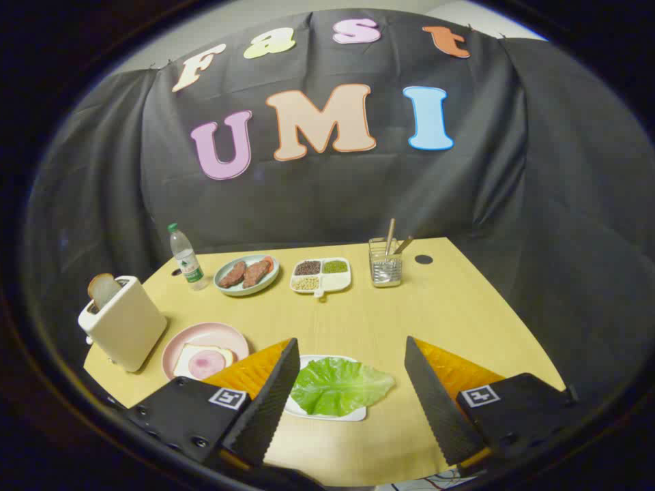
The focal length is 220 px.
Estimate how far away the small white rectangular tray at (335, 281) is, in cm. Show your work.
Actual size ≈ 16.6 cm
Opposite edges: (290, 279), (351, 276)
Apparent size = sqrt((351 - 290)^2 + (279 - 276)^2) = 61 px
Depth = focal length * actual size / apparent size = 220 * 16.6 / 61 = 59.9 cm
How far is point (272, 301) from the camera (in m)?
0.52
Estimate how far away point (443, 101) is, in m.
0.57
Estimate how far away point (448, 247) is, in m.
0.75
